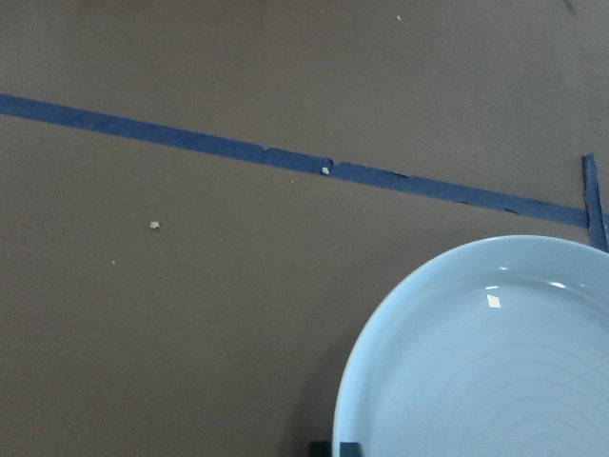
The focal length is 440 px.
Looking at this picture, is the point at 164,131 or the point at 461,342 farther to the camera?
the point at 164,131

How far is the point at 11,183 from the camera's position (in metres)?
0.18

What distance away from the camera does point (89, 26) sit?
8.44 inches

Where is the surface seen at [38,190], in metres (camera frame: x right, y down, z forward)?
(-0.108, -0.016, 0.180)

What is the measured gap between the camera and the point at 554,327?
0.611ft

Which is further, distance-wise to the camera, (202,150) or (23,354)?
(202,150)

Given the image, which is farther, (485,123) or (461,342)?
(485,123)

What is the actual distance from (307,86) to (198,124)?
0.06m

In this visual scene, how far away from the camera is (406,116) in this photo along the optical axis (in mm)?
228

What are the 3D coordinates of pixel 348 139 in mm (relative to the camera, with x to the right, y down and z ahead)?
(21, -45, 216)

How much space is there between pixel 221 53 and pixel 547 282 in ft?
0.61

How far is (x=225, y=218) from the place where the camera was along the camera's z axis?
0.19m

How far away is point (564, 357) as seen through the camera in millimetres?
184

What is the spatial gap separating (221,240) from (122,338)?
0.174ft

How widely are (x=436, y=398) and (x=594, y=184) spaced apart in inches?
5.94

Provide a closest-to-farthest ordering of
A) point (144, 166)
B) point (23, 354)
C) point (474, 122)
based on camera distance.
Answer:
point (23, 354), point (144, 166), point (474, 122)

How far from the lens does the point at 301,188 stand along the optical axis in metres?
0.20

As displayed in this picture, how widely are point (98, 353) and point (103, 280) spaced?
2.8 centimetres

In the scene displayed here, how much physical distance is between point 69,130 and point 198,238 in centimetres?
7.4

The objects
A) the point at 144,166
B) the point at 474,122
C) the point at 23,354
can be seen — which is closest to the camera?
the point at 23,354

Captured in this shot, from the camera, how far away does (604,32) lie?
28.4 cm

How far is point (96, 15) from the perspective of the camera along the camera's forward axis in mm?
217

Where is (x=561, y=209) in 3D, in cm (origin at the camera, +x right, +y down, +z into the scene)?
(13.0, -1.1, 22.4)
